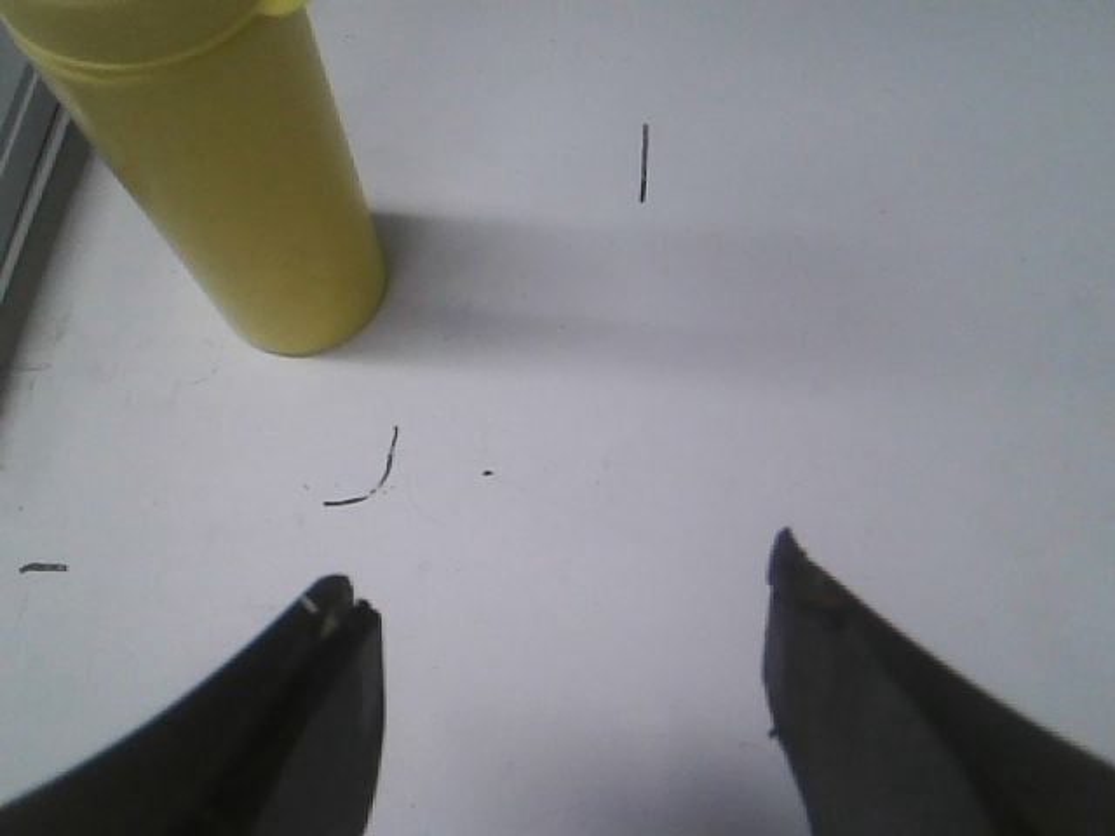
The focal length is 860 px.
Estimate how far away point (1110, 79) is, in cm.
37.3
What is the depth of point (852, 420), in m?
0.31
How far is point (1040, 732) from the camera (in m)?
0.07
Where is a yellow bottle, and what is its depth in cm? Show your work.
Position in the image: (229, 176)
Opposite edges: (135, 199), (321, 59)
Size in the image = sqrt((321 - 135)^2 + (199 - 59)^2) = 233 px
Actual size: about 6.3 cm
Depth = focal length * actual size / size in the image = 860 * 6.3 / 233 = 23.3 cm
